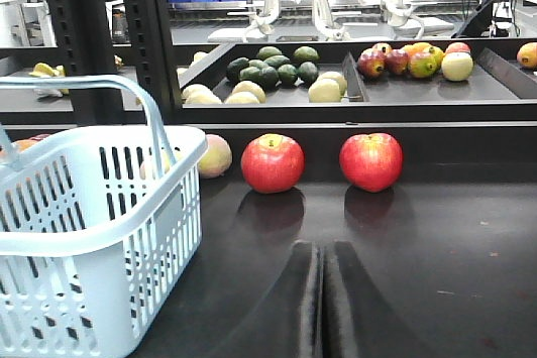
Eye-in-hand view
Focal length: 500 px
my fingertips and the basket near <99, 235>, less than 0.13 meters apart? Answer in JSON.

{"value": false}

